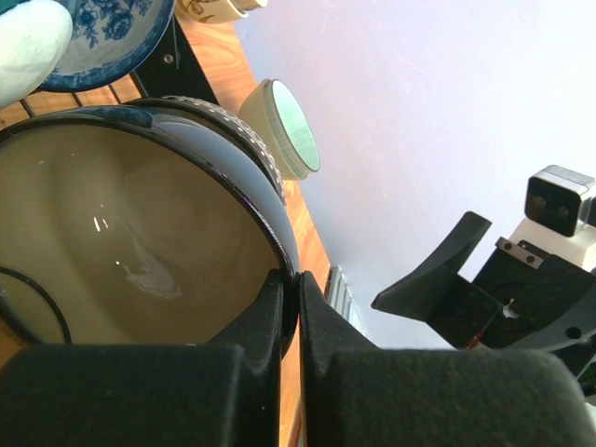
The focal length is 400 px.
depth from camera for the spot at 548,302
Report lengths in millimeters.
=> 286
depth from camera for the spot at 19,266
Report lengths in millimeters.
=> 164
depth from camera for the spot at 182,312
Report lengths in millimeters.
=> 188
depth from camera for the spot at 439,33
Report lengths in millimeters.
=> 603
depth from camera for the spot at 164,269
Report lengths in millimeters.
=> 189
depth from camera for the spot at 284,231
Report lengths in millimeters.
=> 140
